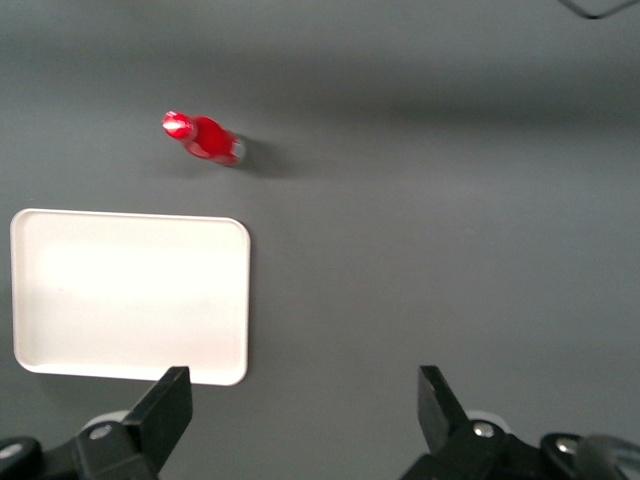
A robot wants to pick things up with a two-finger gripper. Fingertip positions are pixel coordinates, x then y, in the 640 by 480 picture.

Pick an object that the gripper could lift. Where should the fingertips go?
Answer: [[189, 97], [199, 162]]

